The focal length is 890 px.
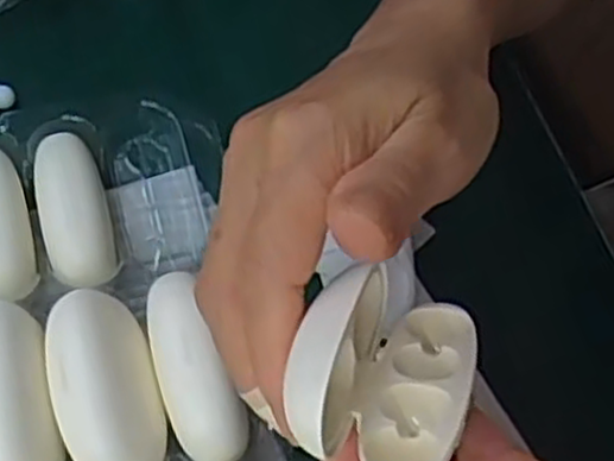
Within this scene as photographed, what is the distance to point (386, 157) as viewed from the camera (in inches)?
8.98

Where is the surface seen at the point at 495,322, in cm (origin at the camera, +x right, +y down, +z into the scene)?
(9.1, 4.6, 45.6)

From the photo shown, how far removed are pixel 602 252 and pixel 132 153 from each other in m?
0.237

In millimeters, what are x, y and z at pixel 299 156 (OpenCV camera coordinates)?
(-3, -19, 232)

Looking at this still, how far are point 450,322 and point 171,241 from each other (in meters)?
0.141

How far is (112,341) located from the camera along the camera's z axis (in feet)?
0.982

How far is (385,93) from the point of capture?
241 millimetres

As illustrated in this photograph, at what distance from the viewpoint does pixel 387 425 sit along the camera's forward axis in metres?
0.217

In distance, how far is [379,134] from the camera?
0.237m

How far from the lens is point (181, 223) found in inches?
14.02

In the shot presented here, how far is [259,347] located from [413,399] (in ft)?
0.133

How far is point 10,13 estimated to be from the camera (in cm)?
39.6

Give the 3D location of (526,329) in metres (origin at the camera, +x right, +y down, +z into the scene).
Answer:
(0.105, 0.049, 0.456)

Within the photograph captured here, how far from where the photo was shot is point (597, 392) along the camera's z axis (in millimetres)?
449

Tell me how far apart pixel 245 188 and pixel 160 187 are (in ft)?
0.407

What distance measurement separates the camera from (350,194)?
0.209 metres
